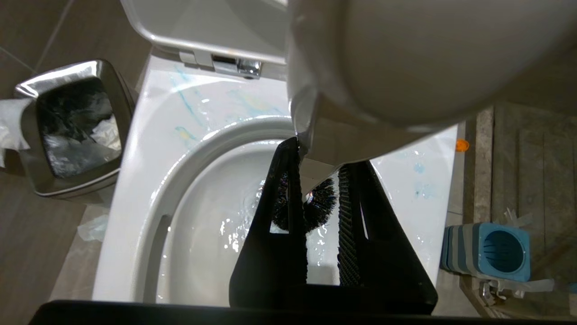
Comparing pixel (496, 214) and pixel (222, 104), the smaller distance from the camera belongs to pixel (222, 104).
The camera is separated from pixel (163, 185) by 333 millimetres.
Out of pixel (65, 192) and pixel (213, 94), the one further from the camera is pixel (65, 192).
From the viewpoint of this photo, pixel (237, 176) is 445 millimetres away.
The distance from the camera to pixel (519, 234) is 565 millimetres.
